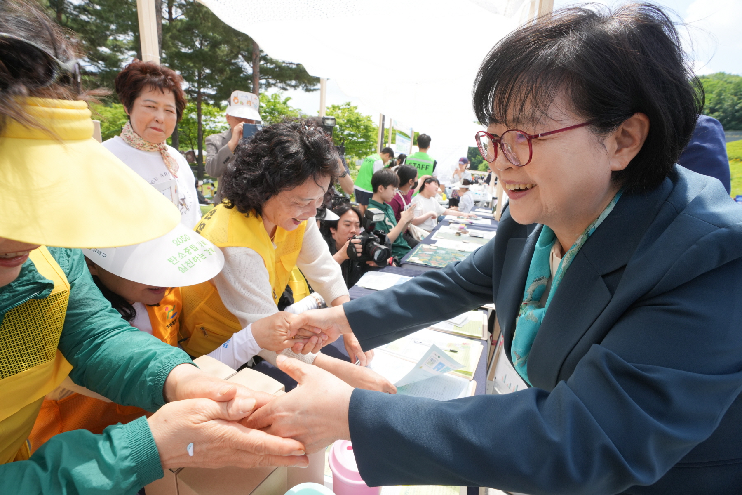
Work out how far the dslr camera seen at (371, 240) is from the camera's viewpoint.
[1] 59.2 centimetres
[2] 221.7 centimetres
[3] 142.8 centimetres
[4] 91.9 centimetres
2

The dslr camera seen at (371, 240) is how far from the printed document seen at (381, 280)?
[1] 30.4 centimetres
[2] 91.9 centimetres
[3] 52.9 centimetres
1

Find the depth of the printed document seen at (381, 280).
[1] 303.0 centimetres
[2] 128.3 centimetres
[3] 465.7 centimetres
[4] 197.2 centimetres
4

